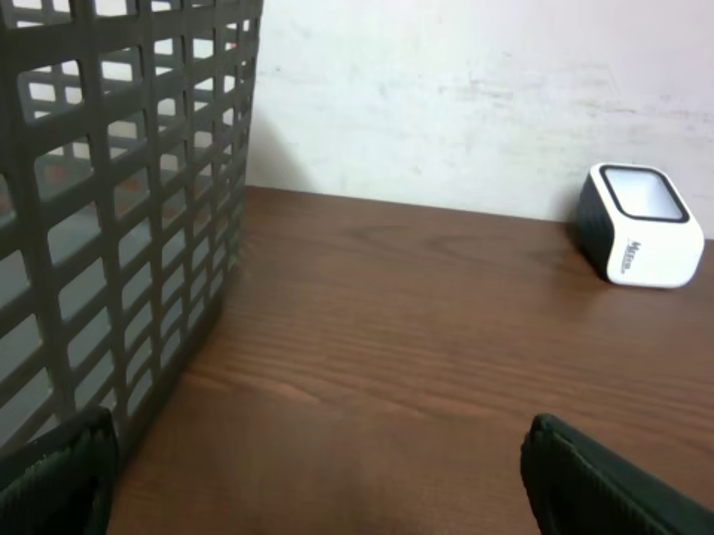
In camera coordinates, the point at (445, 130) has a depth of 573 mm.
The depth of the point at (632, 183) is 521 mm.
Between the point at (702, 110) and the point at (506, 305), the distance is 331 mm.
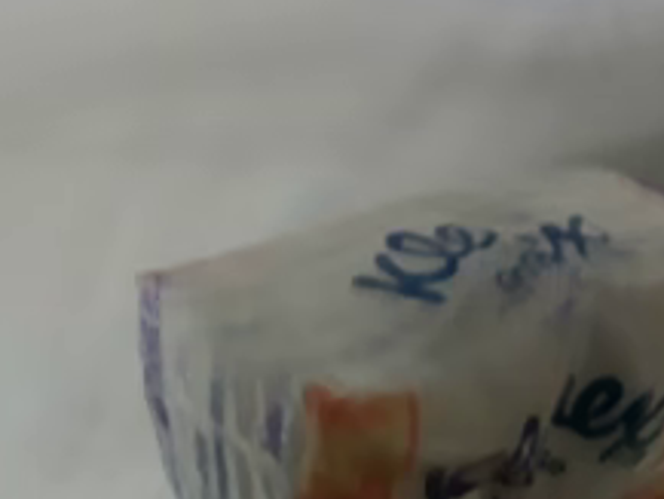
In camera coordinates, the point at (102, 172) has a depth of 184 mm.
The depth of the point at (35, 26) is 166 mm.
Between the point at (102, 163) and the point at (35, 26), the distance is 28 mm.
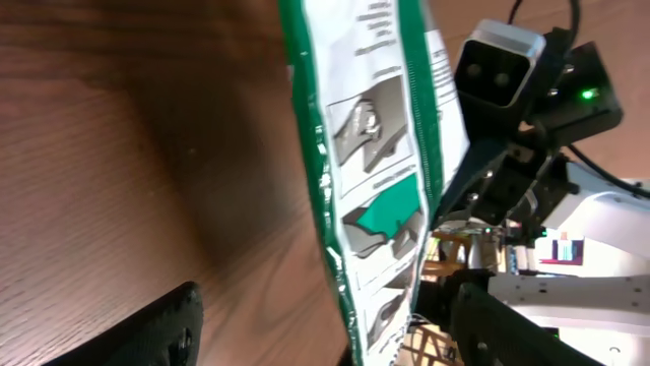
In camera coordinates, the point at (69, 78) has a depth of 181 mm.
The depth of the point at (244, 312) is 290 mm.
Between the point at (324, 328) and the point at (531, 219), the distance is 262 mm.
